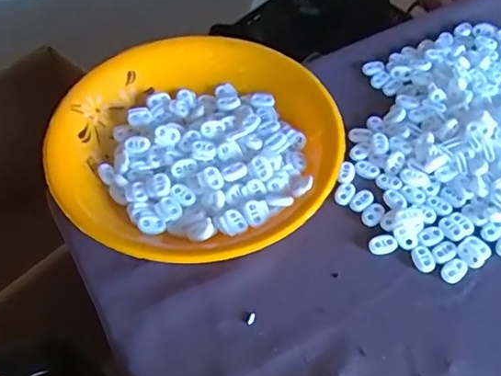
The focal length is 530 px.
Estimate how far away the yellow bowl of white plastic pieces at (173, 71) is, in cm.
45.9
